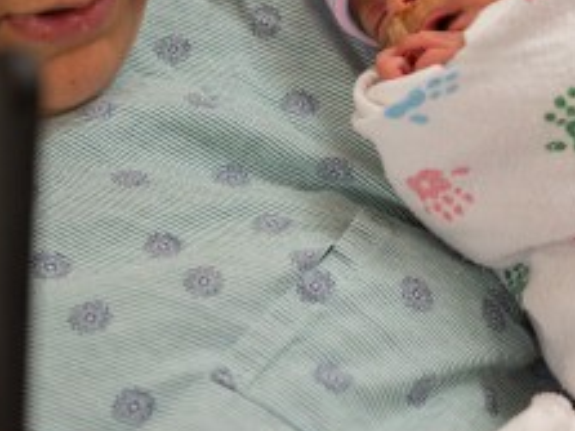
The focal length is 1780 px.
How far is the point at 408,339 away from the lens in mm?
1001

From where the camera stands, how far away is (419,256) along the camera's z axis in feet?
3.43

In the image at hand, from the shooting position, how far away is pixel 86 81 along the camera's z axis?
102 centimetres

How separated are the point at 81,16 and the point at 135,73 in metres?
0.09

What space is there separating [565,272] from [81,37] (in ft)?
0.99

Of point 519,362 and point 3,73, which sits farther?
point 519,362

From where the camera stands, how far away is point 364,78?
1024 mm

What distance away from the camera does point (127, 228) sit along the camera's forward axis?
3.30 feet

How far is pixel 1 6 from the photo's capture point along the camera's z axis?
3.17 ft

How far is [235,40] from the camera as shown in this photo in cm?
111

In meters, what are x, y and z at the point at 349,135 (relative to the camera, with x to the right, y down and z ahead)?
(0.04, -0.05, 1.08)

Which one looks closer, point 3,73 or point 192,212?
point 3,73

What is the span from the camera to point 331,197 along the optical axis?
1.06 metres

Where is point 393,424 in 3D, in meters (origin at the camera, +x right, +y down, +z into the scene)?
(0.06, 0.11, 0.97)

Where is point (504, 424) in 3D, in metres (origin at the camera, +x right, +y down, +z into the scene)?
(0.12, 0.12, 1.02)

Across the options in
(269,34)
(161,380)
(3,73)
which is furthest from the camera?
(269,34)

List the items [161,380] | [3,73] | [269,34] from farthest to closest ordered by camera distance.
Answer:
[269,34] > [161,380] > [3,73]

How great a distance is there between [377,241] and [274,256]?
0.07 meters

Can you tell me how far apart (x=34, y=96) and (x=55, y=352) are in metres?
0.42

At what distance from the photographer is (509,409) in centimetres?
104

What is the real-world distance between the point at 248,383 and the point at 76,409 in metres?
0.09

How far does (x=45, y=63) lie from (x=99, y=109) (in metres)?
0.06
